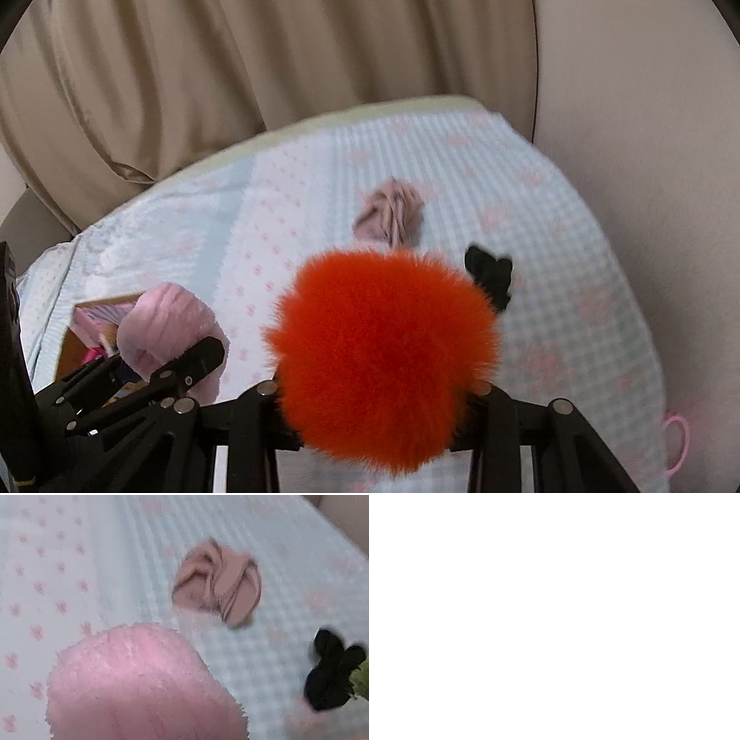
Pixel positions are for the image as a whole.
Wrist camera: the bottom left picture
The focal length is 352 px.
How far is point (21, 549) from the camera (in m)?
0.35
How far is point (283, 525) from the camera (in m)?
0.41
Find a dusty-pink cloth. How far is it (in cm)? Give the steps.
Location: (220, 583)
Edges: (179, 567), (260, 597)
Span in the image = sqrt((260 - 179)^2 + (597 - 567)^2) = 86 px
True span: about 8.4 cm
Distance from the camera = focal length * true span / span in the image = 352 * 8.4 / 86 = 34.4 cm
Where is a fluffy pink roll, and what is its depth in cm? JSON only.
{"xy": [143, 728], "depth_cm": 7.6}
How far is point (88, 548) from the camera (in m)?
0.35
